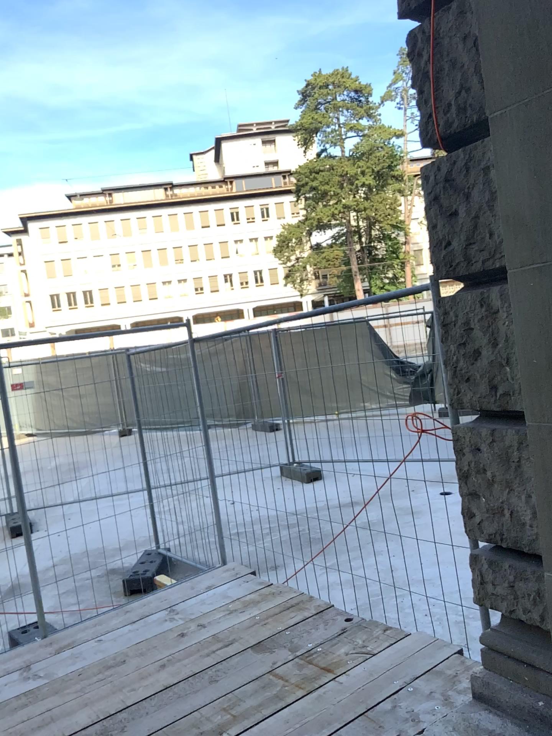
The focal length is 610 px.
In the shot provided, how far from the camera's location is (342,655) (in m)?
2.90

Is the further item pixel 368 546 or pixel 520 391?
pixel 368 546

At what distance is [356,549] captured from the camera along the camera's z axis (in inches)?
191

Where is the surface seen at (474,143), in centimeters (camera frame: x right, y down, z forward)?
(70, -76, 215)

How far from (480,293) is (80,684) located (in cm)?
259

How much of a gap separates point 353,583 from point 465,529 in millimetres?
2231

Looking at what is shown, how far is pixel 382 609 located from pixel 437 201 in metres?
2.79

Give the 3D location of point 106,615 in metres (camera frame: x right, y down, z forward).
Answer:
(-1.03, 1.56, 3.76)

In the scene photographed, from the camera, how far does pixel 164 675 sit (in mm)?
2953

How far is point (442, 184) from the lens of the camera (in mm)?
2246

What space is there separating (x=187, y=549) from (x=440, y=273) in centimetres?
349

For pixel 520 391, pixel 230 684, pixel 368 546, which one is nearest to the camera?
pixel 520 391

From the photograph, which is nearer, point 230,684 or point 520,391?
point 520,391

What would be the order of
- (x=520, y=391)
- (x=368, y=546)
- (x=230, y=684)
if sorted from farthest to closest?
(x=368, y=546) > (x=230, y=684) > (x=520, y=391)

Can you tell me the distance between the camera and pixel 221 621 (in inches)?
136

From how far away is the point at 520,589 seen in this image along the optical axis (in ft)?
7.30

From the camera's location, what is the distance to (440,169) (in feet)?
7.39

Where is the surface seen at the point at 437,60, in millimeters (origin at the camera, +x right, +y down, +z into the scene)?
(594, -1096, 2246)

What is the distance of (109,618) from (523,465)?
2702 mm

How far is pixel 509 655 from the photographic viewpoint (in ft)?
7.56

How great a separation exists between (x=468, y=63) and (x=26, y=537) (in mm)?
3422

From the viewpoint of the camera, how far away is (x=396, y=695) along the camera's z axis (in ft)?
8.30
